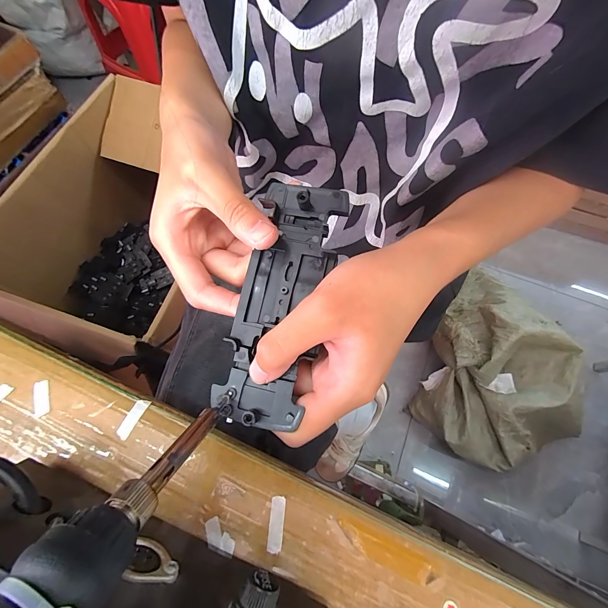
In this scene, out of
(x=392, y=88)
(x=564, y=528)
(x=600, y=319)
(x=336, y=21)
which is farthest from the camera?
(x=600, y=319)

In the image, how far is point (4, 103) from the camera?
65.1cm

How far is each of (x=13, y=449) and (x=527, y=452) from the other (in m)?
0.976

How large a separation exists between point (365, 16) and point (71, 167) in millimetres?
882

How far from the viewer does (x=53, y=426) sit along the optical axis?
147 millimetres

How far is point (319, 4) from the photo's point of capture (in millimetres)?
173

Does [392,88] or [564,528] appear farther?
[564,528]

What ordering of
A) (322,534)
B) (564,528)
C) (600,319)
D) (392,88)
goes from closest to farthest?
(322,534), (392,88), (564,528), (600,319)

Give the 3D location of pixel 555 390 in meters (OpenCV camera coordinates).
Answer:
(0.601, 0.208, 0.747)

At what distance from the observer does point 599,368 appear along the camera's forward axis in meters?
0.946

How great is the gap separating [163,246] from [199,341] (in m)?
0.214

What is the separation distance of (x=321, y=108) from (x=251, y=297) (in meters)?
0.157

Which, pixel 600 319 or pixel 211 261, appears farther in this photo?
pixel 600 319

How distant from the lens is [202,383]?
345 millimetres

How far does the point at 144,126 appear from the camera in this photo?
2.612ft

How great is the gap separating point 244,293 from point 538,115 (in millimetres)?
191

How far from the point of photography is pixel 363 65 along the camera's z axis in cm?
19.1

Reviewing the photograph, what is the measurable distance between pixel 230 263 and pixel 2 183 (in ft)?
2.711

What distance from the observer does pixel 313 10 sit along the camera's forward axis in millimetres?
176

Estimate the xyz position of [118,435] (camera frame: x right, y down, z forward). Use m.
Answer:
(-0.086, 0.062, 0.146)

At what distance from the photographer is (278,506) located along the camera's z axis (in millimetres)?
137

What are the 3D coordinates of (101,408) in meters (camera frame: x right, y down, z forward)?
(-0.098, 0.051, 0.151)
